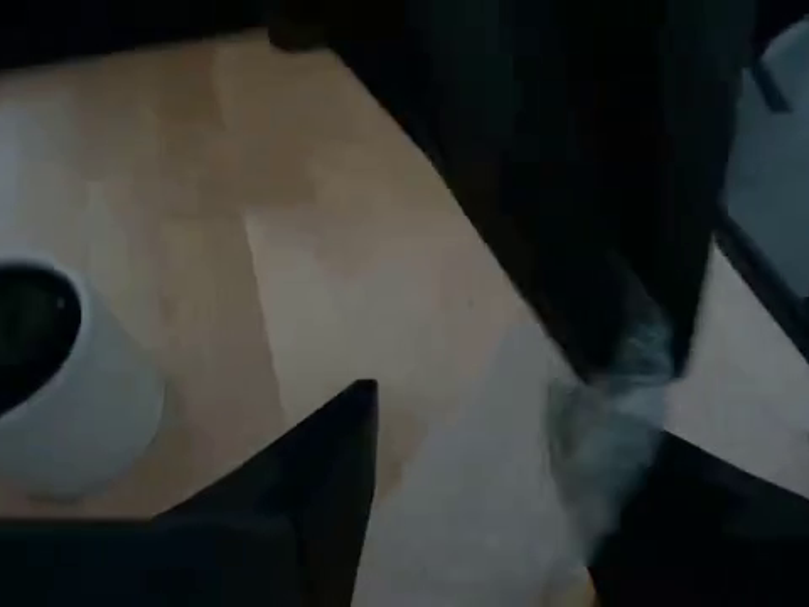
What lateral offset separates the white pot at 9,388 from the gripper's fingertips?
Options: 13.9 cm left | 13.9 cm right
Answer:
13.9 cm left
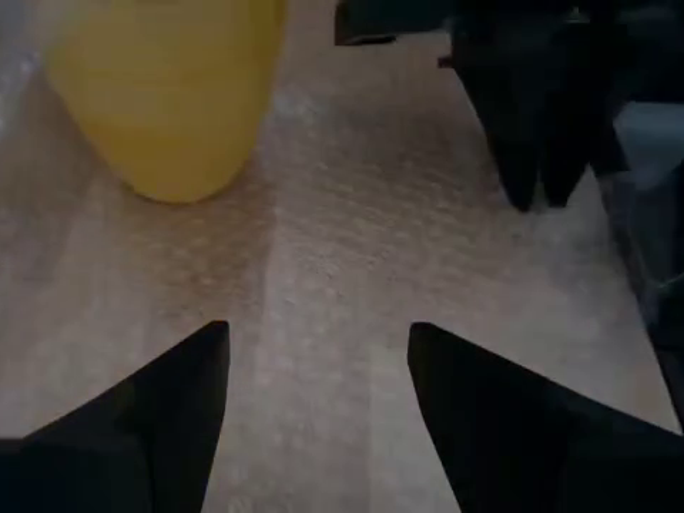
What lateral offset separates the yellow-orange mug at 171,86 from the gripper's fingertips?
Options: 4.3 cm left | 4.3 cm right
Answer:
4.3 cm left
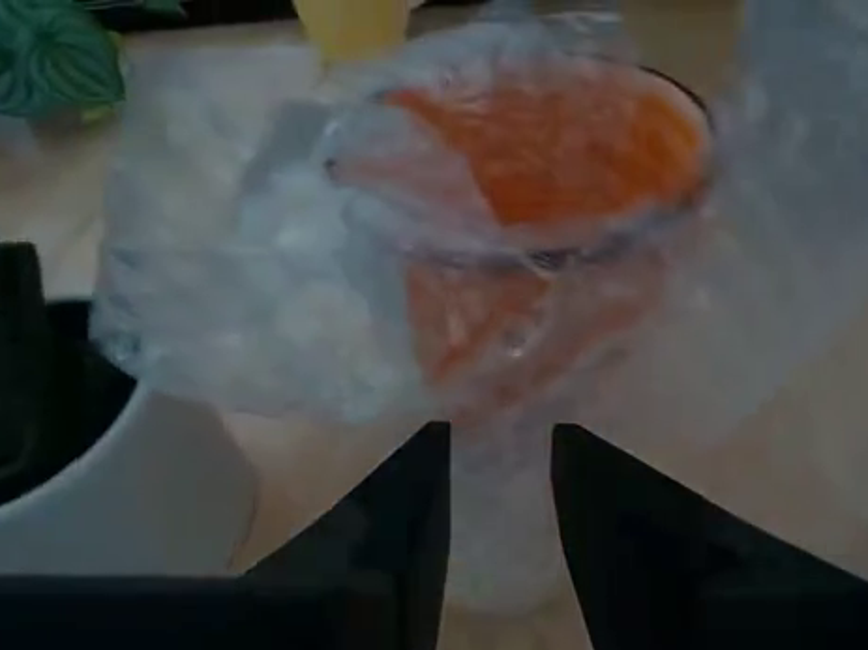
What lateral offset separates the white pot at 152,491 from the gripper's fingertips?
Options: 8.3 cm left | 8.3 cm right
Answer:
8.3 cm left
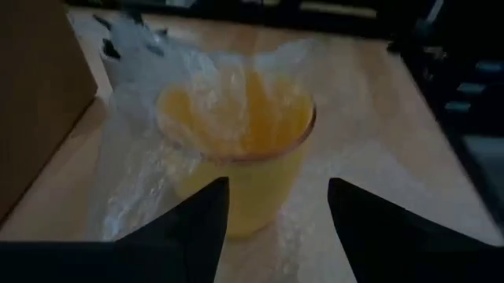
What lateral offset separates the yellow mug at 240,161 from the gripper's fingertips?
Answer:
1.6 cm left
